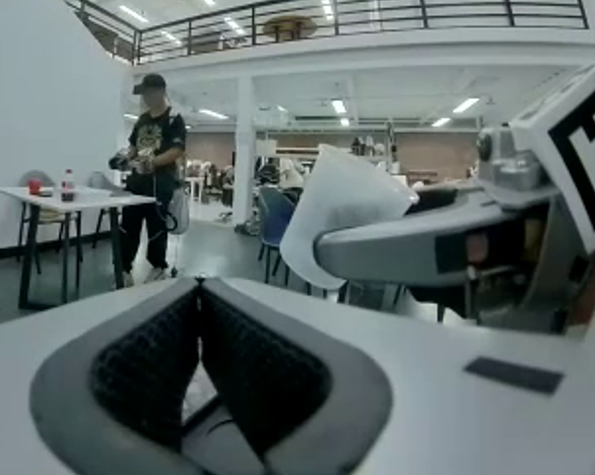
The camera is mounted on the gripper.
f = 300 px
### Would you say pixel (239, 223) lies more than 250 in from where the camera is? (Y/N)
N

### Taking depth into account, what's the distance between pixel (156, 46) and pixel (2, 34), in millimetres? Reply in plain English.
The vector from pixel (156, 46) to pixel (2, 34) has a length of 4238 mm.

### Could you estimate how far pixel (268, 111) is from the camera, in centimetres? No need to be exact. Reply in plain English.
The distance between the lens and pixel (268, 111) is 425 cm.

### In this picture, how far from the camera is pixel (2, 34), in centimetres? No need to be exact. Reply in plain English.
Relative to the camera, pixel (2, 34) sits at a depth of 116 cm.

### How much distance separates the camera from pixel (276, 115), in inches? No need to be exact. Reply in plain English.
Seen from the camera, pixel (276, 115) lies at a depth of 171 in.

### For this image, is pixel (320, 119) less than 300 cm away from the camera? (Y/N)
N

